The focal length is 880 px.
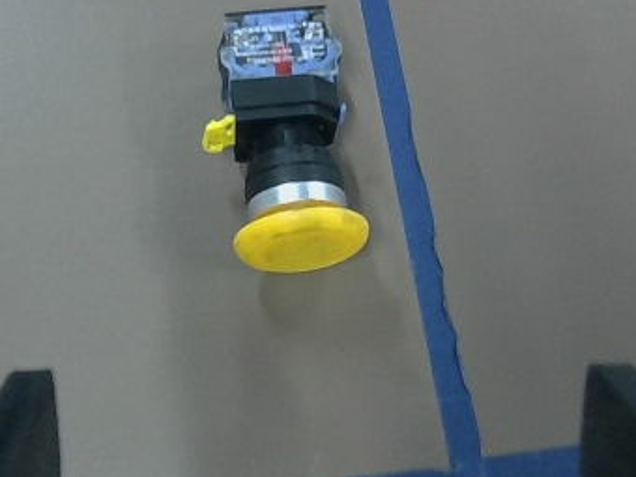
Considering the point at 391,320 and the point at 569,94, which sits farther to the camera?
the point at 569,94

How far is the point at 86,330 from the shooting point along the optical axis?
254mm

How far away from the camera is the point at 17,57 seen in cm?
28.1

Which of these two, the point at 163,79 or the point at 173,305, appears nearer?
the point at 173,305

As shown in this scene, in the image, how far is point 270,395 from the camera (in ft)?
0.829

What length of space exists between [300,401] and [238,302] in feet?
0.112

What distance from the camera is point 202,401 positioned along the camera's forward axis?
250 mm

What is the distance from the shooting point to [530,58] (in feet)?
0.979

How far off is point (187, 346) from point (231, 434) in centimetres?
2.8

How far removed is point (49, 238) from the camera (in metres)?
0.261

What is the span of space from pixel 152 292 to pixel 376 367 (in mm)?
69

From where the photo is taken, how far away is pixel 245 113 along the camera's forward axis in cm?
24.9

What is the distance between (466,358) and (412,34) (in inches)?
4.36

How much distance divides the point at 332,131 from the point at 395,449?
0.093 meters

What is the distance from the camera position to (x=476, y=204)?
10.98 inches

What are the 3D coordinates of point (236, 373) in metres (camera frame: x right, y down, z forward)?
(-0.024, 0.039, 0.254)

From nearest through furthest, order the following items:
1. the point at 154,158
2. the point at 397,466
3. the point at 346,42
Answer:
the point at 397,466 < the point at 154,158 < the point at 346,42

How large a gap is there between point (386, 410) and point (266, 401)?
0.034 metres

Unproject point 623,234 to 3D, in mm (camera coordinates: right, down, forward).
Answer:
(95, -1, 280)

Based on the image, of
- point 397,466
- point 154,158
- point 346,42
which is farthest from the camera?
point 346,42

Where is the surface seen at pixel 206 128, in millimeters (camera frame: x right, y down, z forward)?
(-32, -32, 253)

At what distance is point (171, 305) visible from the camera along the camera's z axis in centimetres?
25.9
